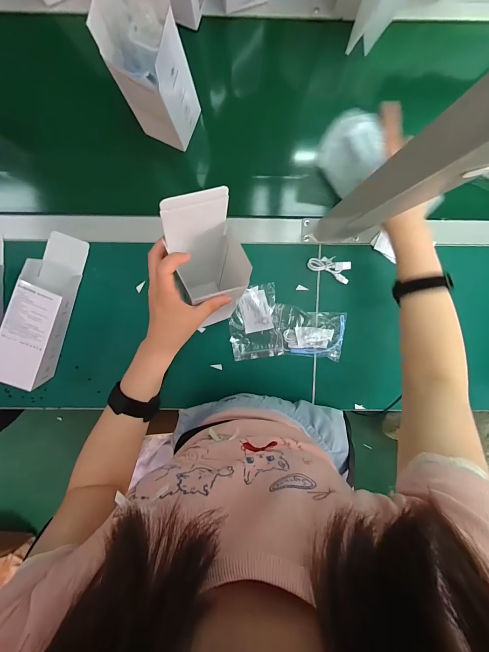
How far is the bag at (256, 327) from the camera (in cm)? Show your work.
Edges: (248, 287), (259, 358)
Actual size: about 12.6 cm
Apparent size = sqrt((259 - 248)^2 + (358 - 287)^2) = 72 px
Focal length: about 300 px
Depth = focal length * actual size / apparent size = 300 * 12.6 / 72 = 52.5 cm
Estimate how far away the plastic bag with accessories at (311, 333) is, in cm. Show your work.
Edges: (275, 328), (344, 337)
Actual size: about 12.2 cm
Apparent size = sqrt((344 - 275)^2 + (337 - 328)^2) = 70 px
Depth = focal length * actual size / apparent size = 300 * 12.2 / 70 = 52.3 cm
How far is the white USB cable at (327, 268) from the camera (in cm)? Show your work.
Edges: (309, 259), (350, 269)
Actual size: about 7.3 cm
Apparent size = sqrt((350 - 309)^2 + (269 - 259)^2) = 42 px
Depth = focal length * actual size / apparent size = 300 * 7.3 / 42 = 52.1 cm
